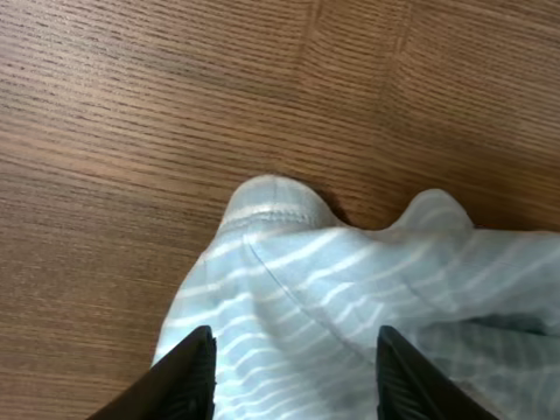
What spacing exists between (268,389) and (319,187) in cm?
9.2

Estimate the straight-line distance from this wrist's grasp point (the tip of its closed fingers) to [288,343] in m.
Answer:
0.072

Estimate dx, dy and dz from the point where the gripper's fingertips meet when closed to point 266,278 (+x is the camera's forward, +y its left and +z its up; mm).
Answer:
(61, 10, 6)

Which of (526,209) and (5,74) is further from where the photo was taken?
(526,209)

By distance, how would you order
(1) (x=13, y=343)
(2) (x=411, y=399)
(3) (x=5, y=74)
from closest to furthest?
(2) (x=411, y=399), (3) (x=5, y=74), (1) (x=13, y=343)

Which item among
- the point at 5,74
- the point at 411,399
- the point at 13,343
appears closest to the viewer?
the point at 411,399

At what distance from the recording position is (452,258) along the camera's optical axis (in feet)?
0.500

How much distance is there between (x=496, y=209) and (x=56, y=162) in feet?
0.613

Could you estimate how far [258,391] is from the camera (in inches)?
6.62

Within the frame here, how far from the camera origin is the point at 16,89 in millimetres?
146

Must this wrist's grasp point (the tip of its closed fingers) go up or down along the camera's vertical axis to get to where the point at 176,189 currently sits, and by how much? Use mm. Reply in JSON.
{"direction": "up", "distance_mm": 42}

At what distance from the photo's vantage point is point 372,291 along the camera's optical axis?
0.156 m

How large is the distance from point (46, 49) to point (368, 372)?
0.185m

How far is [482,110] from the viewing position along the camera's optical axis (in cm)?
15.7

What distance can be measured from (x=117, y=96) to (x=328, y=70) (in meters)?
0.083

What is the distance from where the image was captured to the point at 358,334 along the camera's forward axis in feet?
0.538

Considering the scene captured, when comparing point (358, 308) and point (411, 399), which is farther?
point (358, 308)

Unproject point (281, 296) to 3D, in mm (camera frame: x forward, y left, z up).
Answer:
(160, -1, -37)

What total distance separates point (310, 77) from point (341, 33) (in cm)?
2.1

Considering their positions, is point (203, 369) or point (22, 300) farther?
point (22, 300)

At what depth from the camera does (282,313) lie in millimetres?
162

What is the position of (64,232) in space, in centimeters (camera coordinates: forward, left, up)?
(15.8, 8.7, -0.9)

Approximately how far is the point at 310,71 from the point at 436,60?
53mm

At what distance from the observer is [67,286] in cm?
16.2

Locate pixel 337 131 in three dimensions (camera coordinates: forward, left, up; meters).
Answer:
(0.155, -0.024, 0.032)

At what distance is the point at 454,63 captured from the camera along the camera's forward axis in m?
0.152

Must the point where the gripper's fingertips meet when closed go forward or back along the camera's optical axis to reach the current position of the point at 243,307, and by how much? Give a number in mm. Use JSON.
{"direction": "forward", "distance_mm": 64}
